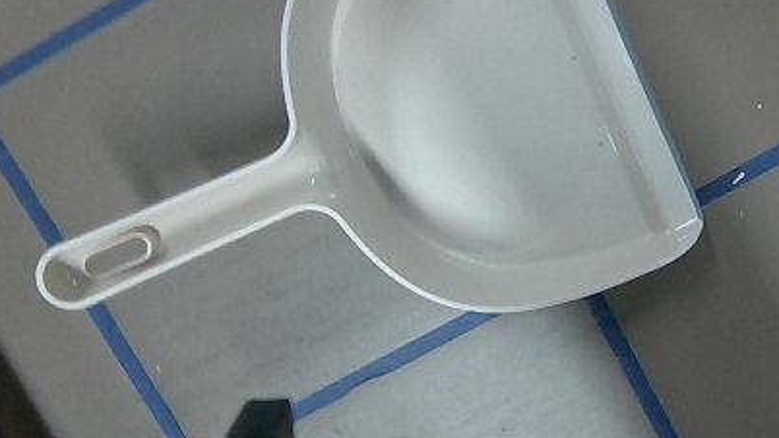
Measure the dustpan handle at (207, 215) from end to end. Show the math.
Real size ≈ 13.1 cm
Opposite edges: (42, 290), (321, 165)
Size in the image = √((321 − 42)² + (290 − 165)²) = 306 px
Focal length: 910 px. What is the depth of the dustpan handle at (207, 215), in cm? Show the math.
Depth = focal length × real size ÷ size in the image = 910 × 13.1 ÷ 306 = 39.0 cm
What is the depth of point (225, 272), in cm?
48.8
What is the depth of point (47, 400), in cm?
49.7
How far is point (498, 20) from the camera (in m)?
0.468
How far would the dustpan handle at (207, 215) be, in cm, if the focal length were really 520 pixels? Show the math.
Depth = focal length × real size ÷ size in the image = 520 × 13.1 ÷ 306 = 22.3 cm
